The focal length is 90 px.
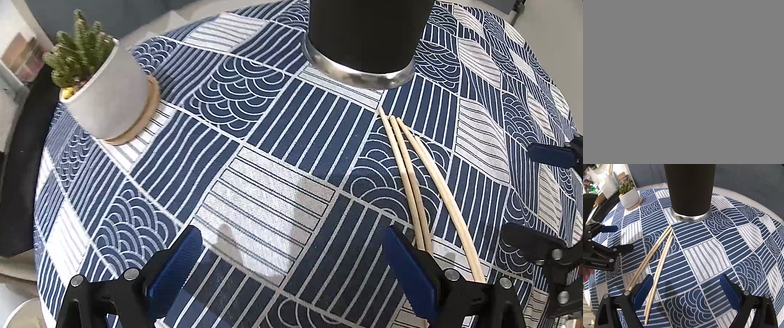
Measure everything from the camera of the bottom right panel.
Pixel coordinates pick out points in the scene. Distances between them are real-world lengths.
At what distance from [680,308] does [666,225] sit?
0.184 meters

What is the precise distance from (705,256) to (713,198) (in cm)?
21.2

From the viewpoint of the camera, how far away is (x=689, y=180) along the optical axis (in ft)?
0.394

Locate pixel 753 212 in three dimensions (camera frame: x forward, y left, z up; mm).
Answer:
(214, -249, 127)

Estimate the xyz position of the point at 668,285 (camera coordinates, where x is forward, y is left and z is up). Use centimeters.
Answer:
(13.8, 2.8, -6.9)

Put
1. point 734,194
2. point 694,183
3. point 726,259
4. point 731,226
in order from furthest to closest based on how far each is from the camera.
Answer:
point 734,194, point 731,226, point 726,259, point 694,183

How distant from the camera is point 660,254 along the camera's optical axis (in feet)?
0.553

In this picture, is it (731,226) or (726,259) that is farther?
(731,226)

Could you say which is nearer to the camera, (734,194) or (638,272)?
(638,272)

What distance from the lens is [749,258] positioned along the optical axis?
0.146 meters

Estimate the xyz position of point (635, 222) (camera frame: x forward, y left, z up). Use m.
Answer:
(0.226, 0.144, 0.072)

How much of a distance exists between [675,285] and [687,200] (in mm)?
166

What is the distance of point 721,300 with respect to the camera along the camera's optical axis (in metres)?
0.116

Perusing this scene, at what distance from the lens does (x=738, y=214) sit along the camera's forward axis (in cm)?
21.2

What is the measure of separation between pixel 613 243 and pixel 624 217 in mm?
107

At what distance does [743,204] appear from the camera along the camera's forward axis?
0.240 metres

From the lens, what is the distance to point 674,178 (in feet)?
0.403

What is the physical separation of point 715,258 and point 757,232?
16.6 cm

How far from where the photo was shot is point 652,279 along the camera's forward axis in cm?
10.7

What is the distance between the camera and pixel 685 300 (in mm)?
123

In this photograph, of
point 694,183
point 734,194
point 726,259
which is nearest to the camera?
point 694,183

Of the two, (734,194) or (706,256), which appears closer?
(706,256)

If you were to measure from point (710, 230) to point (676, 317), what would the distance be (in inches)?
7.48
